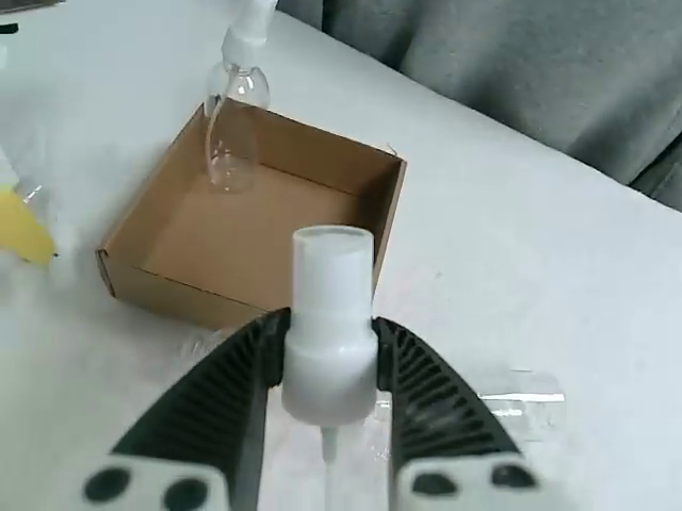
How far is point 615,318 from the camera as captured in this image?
37.2cm

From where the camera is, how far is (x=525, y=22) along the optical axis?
0.41 meters

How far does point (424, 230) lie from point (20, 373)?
0.934ft

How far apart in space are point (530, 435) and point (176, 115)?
357 mm

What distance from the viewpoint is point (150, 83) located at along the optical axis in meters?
0.42

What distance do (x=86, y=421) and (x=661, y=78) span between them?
46.7 cm

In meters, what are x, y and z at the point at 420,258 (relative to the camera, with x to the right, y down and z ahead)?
(0.064, 0.007, 0.370)

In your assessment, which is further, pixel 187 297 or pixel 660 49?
pixel 660 49

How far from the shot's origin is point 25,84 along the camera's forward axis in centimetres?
39.1

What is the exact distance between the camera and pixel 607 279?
0.39 m

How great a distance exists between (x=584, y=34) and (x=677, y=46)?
0.219ft

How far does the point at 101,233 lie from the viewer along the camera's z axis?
32.7 centimetres

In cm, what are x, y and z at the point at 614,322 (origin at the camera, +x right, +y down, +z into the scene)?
(21.2, 5.6, 37.0)

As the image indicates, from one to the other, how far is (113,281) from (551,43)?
0.38 meters

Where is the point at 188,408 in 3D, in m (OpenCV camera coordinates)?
(-0.028, 0.030, 0.092)

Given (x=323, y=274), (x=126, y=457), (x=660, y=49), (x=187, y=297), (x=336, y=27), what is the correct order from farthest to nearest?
1. (x=336, y=27)
2. (x=660, y=49)
3. (x=187, y=297)
4. (x=323, y=274)
5. (x=126, y=457)

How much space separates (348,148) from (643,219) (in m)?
0.29

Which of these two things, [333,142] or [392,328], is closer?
[392,328]

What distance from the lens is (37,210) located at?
0.33 m

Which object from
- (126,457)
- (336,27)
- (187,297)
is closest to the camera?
(126,457)

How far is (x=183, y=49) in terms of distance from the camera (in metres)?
0.46

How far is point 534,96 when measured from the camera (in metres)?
0.44
